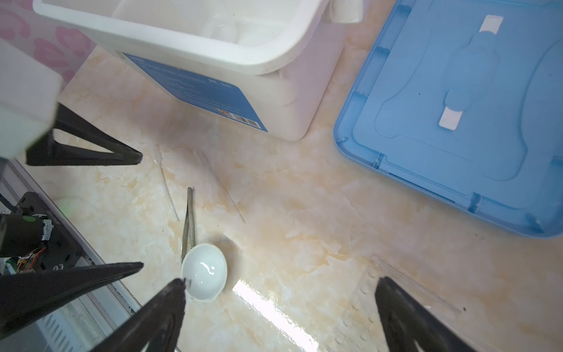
[request] To look directly at the blue plastic lid, should a person sharing the camera's viewpoint turn right or left?
[reply] right
[request] Which way should I slide the crop box to centre the blue plastic lid, right or left?
[reply] right
